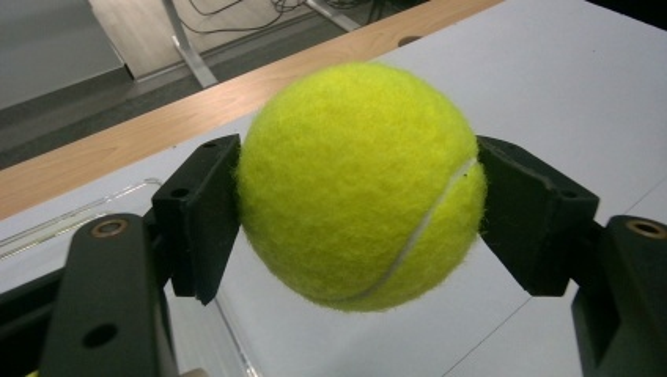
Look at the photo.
Estimate depth: the yellow-green tennis ball located at (357, 184). Report lengths in mm. A rough figure will do.
~76 millimetres

Is the distance from the camera to pixel (463, 305) greater than the distance to pixel (582, 314)?
Yes

Depth estimate for pixel (178, 219), please. Report lengths in mm. A rough figure will do.
~74 millimetres

